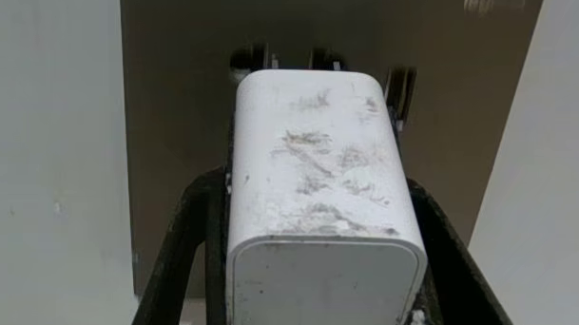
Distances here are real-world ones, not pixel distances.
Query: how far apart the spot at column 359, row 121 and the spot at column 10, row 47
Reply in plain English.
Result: About 0.080 m apart.
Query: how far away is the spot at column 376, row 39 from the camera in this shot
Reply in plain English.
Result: 0.132 m or so.
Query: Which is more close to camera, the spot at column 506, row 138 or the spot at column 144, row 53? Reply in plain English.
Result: It looks like the spot at column 144, row 53 is nearer.
